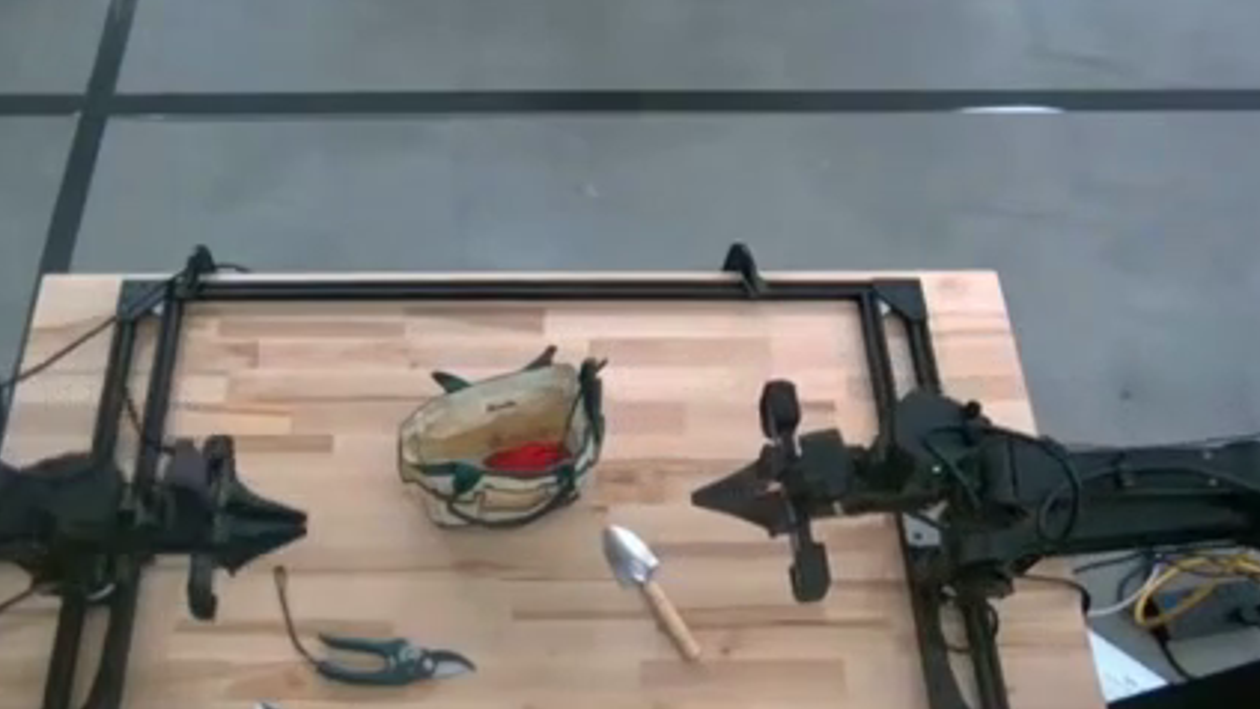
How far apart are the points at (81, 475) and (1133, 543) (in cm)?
91.0
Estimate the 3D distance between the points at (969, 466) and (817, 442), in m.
0.13
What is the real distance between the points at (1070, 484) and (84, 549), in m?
0.84
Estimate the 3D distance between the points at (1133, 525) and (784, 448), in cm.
32.2
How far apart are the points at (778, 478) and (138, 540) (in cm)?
56.7
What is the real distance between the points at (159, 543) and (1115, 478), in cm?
80.5
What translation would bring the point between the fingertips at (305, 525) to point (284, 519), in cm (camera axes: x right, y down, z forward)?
-2.0, -0.6, 0.1
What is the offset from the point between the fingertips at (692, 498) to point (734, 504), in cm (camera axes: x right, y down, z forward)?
3.2, 0.4, -1.8
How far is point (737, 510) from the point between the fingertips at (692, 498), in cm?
3.9
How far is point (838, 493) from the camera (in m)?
0.74
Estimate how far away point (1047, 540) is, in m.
0.88
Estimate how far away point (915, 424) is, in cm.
73.1
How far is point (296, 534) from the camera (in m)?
0.88
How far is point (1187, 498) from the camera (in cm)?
75.0
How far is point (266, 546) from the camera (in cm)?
87.9
